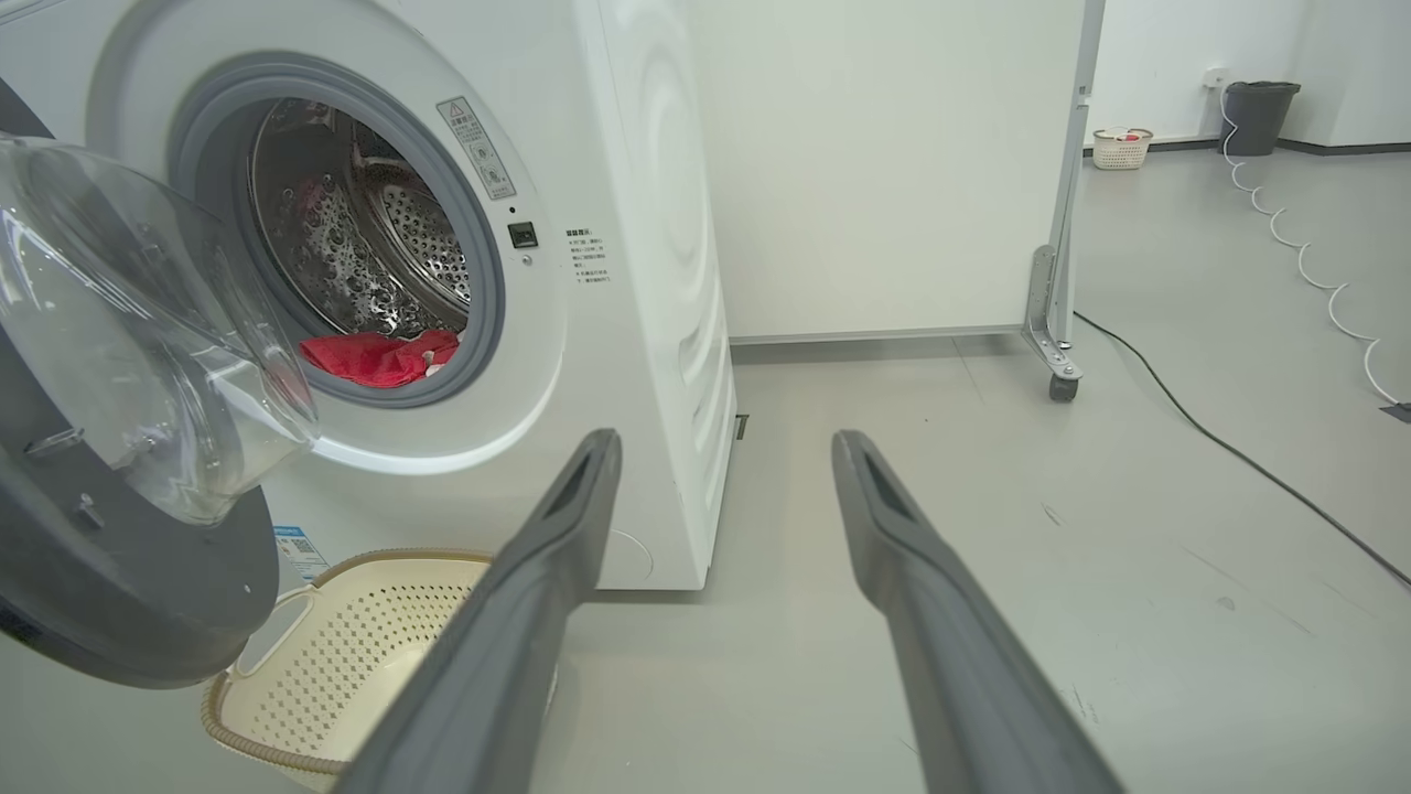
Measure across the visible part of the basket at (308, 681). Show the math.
Physical size ≈ 21.8 cm
Endpoints: (254, 758), (404, 549)
Size in the image = √((404 - 254)² + (758 - 549)²) = 257 px
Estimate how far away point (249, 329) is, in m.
0.370
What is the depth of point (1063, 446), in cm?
79.3
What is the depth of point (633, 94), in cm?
43.4
